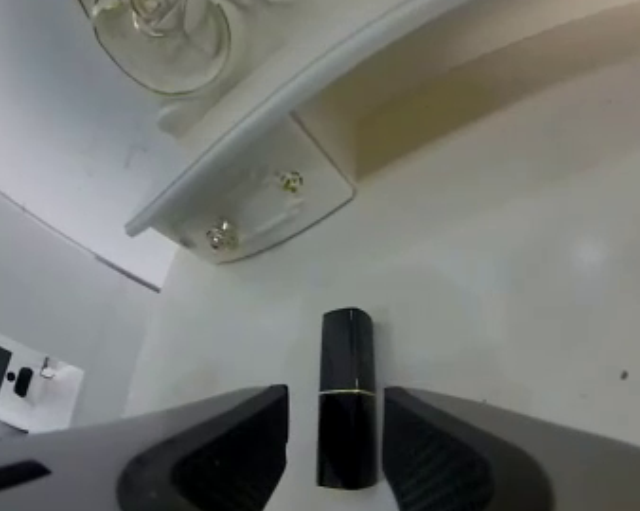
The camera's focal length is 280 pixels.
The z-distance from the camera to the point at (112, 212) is 45 cm.
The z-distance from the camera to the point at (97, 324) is 55 cm.
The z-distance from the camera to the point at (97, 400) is 49 cm.
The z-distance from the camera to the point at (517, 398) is 9 cm.
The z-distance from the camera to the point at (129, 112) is 29 cm.
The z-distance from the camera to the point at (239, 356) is 19 cm.
